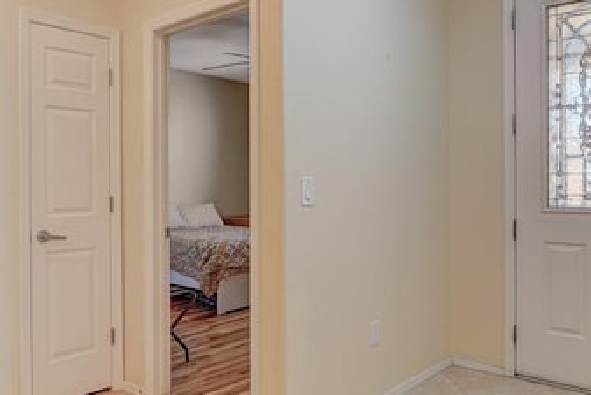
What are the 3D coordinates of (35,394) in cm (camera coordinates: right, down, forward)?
(-132, 100, 280)

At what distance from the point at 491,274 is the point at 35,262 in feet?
8.62

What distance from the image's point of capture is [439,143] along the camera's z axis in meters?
3.49

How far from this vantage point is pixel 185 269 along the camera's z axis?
4.80 m

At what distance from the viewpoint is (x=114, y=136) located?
310cm

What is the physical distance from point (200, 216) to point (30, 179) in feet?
11.4

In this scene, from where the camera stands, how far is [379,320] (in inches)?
116

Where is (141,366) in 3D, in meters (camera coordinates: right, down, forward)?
(-0.85, 0.93, 3.04)

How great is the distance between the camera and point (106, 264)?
309 cm

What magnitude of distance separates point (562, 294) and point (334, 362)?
145 cm

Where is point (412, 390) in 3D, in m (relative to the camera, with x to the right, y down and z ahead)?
(0.66, 1.09, 3.16)

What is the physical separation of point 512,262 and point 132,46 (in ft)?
8.41

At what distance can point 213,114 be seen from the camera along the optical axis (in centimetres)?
717

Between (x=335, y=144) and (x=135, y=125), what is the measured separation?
3.84 ft

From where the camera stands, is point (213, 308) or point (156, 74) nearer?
point (156, 74)

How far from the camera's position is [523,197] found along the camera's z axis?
3.28m

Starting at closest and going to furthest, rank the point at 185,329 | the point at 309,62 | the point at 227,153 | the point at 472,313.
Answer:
the point at 309,62 < the point at 472,313 < the point at 185,329 < the point at 227,153

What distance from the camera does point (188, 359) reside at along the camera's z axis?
3659 millimetres

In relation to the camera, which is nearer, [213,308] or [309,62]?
[309,62]

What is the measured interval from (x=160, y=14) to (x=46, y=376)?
198cm

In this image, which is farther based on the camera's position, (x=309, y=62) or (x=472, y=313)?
(x=472, y=313)

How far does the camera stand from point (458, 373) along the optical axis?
3441 millimetres

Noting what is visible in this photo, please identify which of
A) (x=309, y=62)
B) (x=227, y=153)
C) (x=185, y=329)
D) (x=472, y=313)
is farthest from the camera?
(x=227, y=153)
